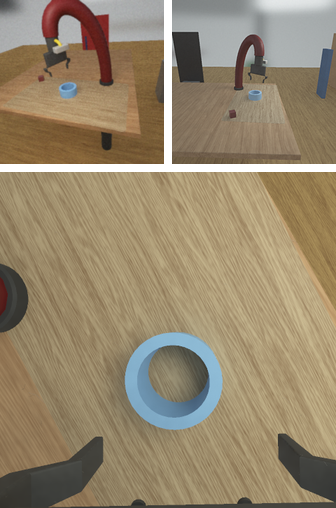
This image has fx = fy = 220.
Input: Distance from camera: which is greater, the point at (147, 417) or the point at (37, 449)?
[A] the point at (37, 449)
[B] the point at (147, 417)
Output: [A]
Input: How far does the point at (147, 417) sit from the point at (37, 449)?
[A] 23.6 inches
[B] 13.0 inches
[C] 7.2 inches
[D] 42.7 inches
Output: [C]
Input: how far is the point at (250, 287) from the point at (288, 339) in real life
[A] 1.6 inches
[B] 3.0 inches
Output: [B]
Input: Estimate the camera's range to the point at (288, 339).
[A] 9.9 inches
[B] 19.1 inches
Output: [A]
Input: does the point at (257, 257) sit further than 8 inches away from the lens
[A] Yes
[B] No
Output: [A]
